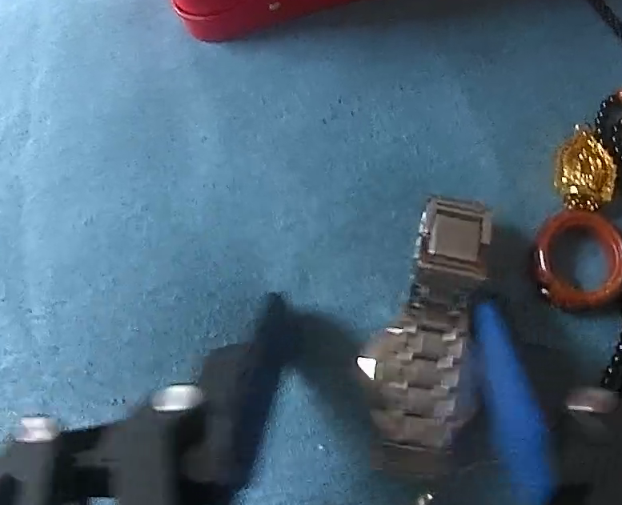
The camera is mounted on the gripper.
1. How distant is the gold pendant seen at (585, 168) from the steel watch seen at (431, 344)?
Somewhere around 2.7 inches.
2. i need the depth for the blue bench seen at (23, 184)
Maybe 5.9 inches.
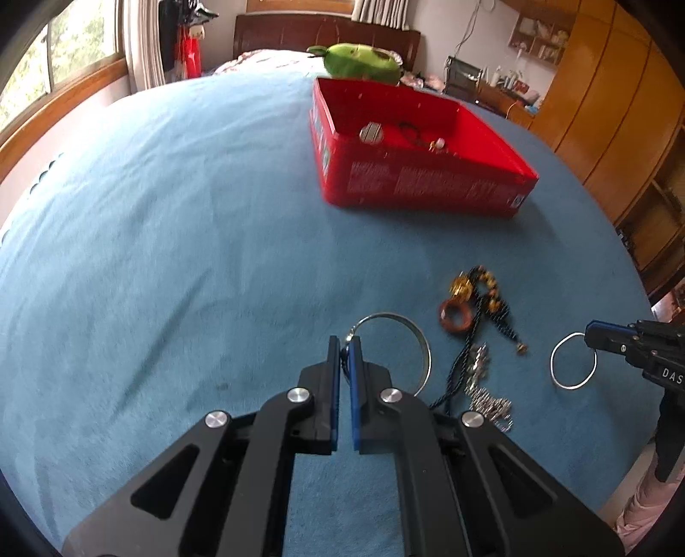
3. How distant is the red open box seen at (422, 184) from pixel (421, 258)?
Somewhere around 2.8 inches.
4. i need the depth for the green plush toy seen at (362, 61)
Maybe 16.7 inches.
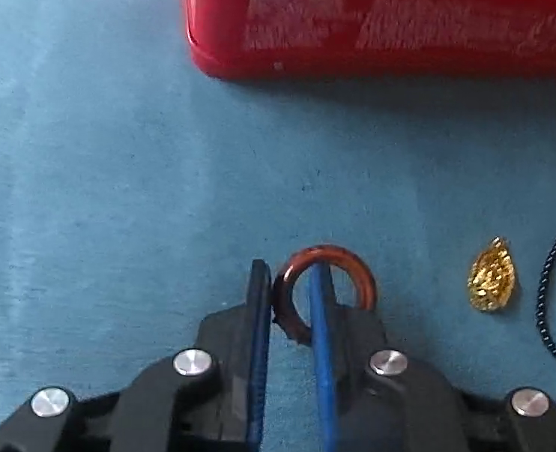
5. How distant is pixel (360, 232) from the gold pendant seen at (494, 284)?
Somewhere around 2.2 inches.
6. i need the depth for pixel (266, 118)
Maybe 6.6 inches.
